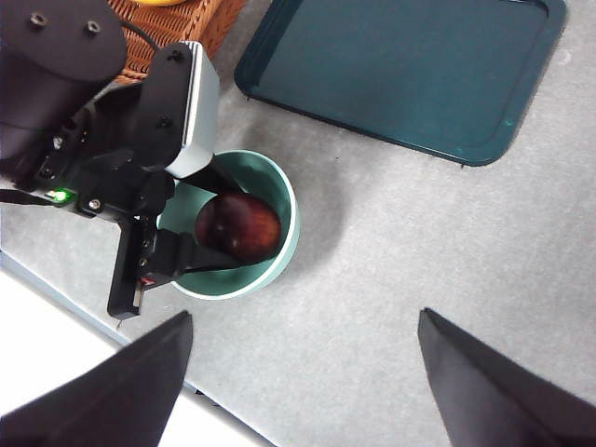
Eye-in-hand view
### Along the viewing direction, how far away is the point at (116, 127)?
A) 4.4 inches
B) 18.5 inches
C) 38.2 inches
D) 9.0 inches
D

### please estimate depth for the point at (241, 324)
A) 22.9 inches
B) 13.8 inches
B

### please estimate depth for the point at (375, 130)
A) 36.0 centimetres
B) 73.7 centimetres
A

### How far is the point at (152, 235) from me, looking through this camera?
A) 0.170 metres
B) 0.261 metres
B

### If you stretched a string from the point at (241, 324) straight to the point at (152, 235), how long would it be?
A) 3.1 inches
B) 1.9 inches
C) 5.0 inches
C

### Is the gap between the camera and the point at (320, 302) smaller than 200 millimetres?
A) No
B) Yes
A

